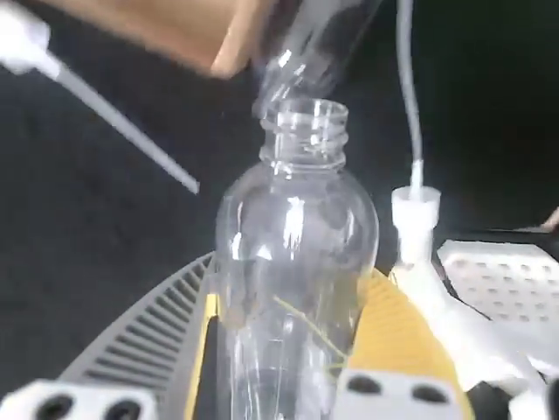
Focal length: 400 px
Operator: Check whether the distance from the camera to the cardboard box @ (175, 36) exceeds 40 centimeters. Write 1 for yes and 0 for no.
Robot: 0
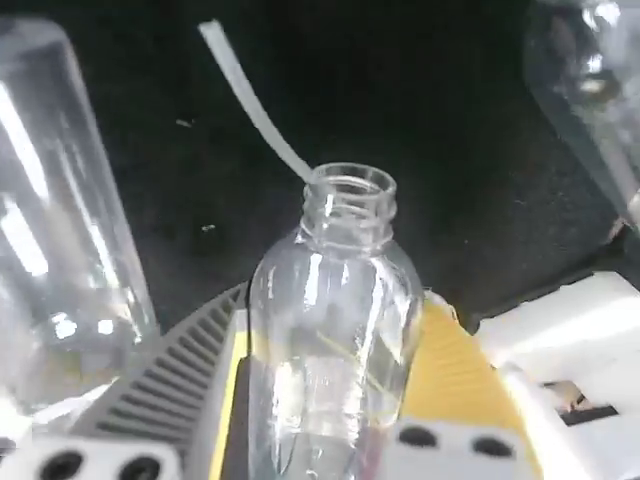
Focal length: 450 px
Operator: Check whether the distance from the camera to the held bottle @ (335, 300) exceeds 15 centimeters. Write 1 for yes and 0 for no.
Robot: 0
